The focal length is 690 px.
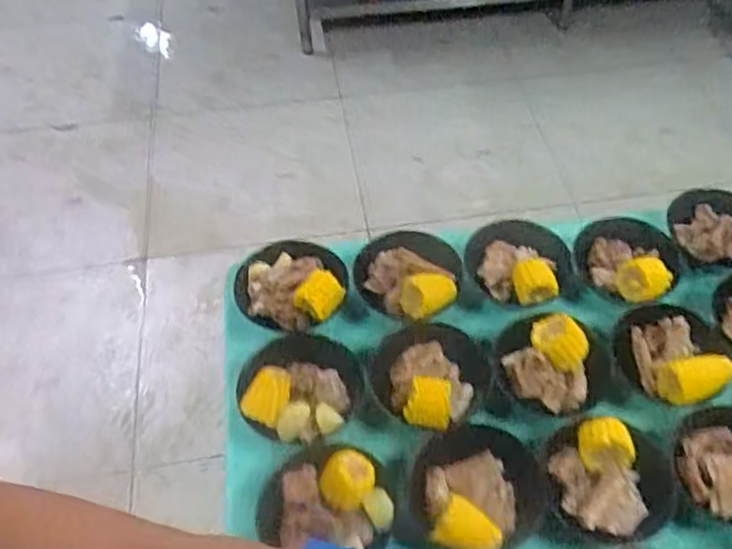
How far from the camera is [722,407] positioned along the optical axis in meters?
0.77

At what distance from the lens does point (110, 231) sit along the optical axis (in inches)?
70.05

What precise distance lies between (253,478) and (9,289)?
1.12 metres

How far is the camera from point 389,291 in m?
0.86

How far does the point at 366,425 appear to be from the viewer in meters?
0.76

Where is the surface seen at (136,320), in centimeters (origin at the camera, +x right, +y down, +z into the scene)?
(-53.6, 10.9, 166.0)

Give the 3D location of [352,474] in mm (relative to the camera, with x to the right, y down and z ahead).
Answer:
(-13, 202, 700)

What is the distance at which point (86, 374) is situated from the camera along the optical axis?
5.085ft

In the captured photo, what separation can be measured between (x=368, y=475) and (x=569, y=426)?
231 millimetres

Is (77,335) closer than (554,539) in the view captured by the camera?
No

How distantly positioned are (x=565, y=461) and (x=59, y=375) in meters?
1.19

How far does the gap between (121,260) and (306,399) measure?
110.8 centimetres

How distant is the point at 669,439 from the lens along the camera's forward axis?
776 mm

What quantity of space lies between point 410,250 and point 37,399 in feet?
3.36

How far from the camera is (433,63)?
6.558 ft

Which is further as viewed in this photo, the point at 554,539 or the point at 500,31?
the point at 500,31

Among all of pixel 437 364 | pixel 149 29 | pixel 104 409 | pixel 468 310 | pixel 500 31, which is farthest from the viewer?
pixel 149 29

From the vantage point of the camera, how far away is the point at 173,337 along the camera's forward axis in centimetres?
164.1

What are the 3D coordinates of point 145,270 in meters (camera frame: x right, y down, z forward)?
(-0.532, -0.010, 1.718)

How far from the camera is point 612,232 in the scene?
0.94 metres

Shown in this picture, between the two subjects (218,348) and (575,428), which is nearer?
(575,428)

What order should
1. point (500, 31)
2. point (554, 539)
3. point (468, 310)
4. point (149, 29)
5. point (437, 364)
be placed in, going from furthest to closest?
point (149, 29)
point (500, 31)
point (468, 310)
point (437, 364)
point (554, 539)

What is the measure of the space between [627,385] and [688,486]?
0.492 ft
